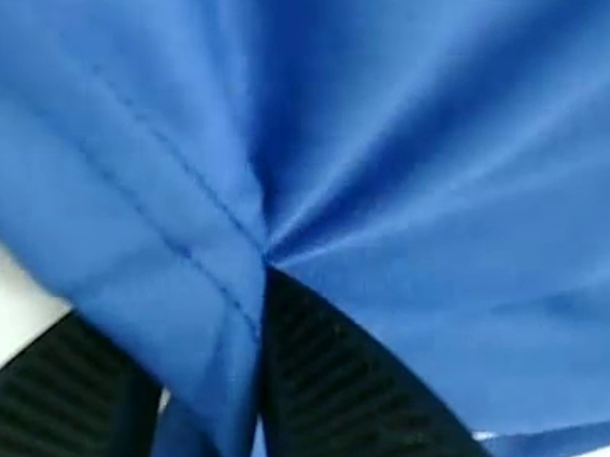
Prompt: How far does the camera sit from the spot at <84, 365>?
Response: 10.0 cm

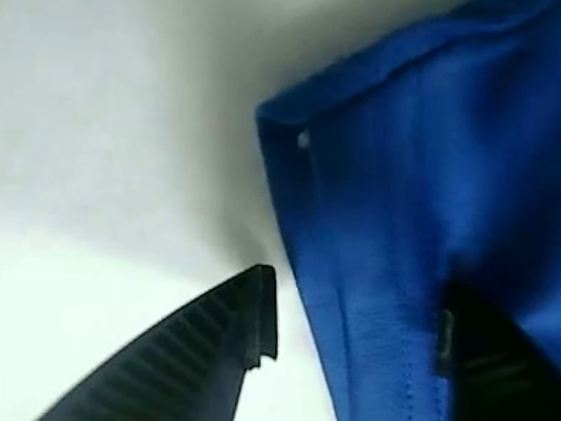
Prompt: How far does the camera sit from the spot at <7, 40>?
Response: 11.5 cm

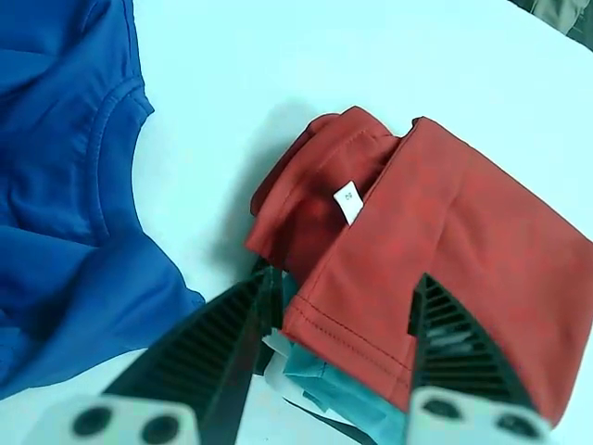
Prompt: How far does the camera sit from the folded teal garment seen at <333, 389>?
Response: 20.0 cm

